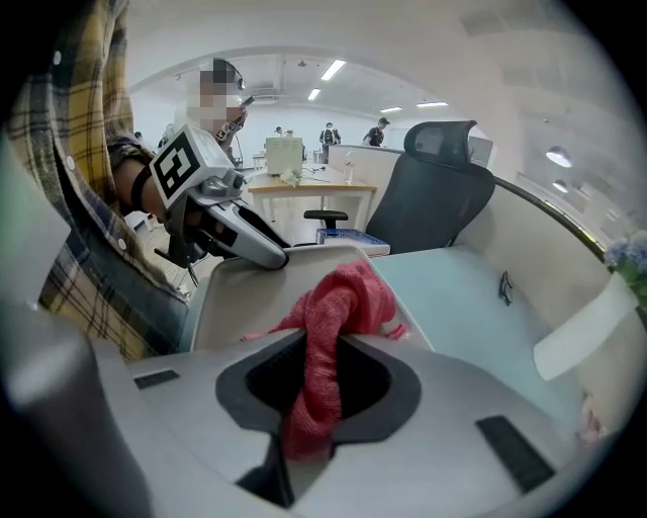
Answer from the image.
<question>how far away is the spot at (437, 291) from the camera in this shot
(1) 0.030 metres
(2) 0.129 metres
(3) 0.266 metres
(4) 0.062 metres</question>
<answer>(3)</answer>
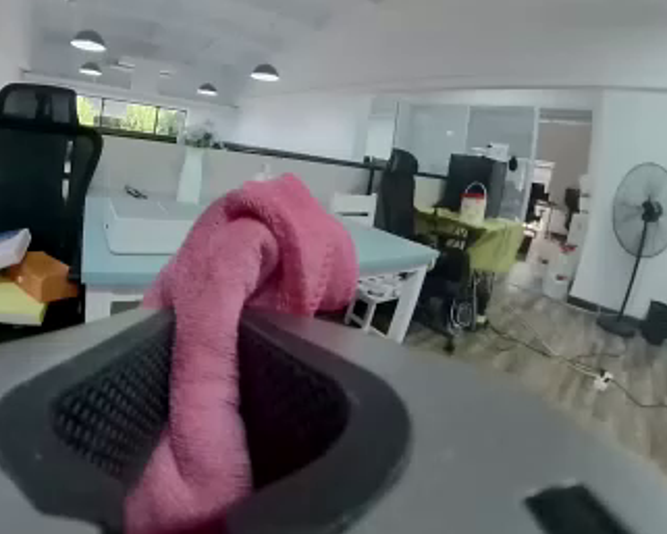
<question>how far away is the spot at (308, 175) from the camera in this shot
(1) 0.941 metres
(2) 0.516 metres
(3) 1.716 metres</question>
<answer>(3)</answer>
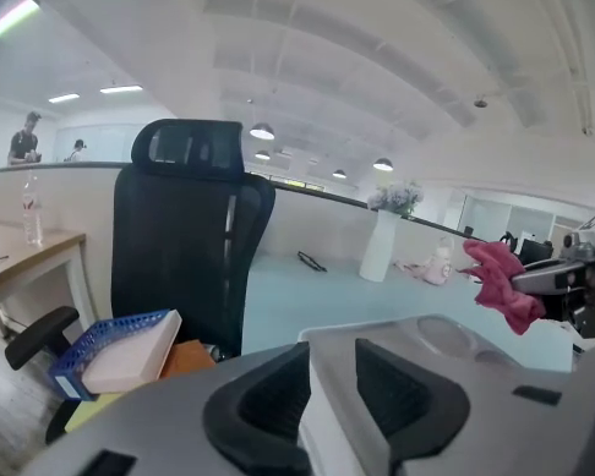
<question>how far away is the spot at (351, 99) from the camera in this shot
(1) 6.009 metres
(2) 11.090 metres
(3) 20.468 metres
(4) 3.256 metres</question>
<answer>(4)</answer>
